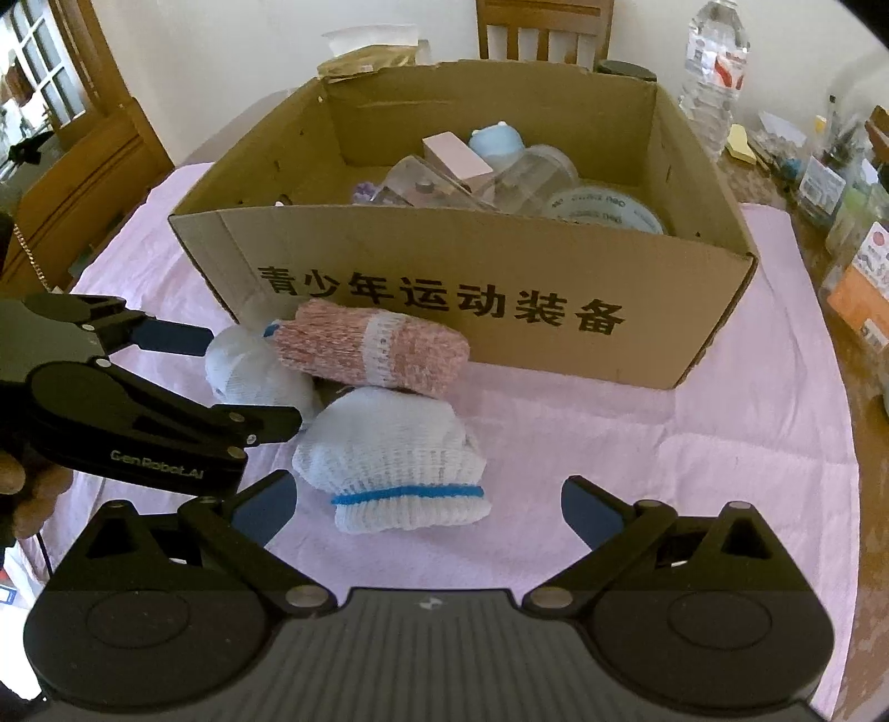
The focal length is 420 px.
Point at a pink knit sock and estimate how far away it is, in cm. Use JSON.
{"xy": [356, 347], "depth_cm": 16.7}
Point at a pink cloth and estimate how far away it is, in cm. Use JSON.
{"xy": [757, 427], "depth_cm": 18.8}
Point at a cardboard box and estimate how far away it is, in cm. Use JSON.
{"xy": [628, 306], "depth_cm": 16.5}
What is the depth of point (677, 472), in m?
0.184
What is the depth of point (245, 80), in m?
1.202
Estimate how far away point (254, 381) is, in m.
0.199
